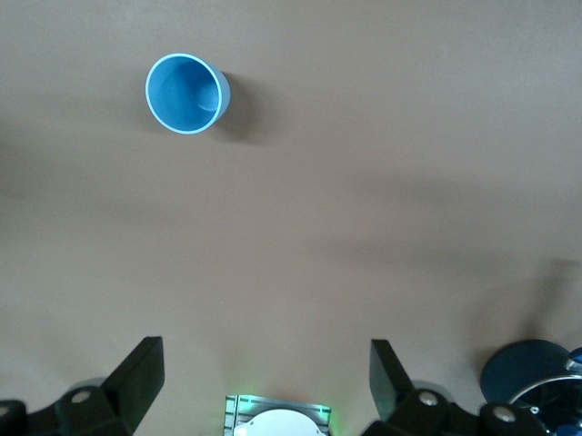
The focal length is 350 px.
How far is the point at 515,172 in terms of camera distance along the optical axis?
0.477m

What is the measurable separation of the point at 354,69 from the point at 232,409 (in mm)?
620

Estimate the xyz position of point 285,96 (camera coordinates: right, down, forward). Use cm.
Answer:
(-0.9, -15.8, 45.3)

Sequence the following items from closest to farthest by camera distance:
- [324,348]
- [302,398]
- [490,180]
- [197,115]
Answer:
[197,115] → [490,180] → [324,348] → [302,398]

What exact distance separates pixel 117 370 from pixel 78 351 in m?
0.623

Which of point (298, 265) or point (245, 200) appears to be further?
point (298, 265)

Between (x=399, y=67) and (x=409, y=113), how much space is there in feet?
0.189

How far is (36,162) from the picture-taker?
0.497 metres

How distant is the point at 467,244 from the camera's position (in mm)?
519

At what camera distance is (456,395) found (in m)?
0.627

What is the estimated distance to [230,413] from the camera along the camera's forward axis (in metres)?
0.664

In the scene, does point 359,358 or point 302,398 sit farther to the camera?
point 302,398

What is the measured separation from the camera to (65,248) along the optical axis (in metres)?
0.546

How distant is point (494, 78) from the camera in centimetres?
43.5

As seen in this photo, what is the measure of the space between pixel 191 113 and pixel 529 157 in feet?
1.470

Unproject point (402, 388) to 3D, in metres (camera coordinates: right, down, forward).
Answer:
(0.035, 0.055, 0.113)

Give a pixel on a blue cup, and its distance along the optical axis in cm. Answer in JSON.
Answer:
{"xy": [187, 93], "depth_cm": 44.4}

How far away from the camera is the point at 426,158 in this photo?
47.5cm
